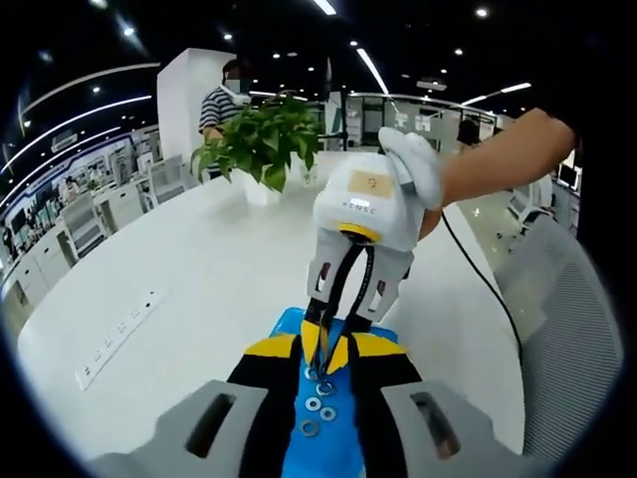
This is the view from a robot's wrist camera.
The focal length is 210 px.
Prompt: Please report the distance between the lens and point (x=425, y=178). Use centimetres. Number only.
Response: 10.5

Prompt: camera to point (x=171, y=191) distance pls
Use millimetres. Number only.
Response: 1895

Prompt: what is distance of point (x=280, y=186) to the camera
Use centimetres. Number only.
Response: 53.6

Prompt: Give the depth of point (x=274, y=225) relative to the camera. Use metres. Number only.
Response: 0.511

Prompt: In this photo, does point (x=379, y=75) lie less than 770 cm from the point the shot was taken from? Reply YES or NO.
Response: YES

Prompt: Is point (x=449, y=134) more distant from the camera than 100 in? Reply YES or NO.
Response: YES

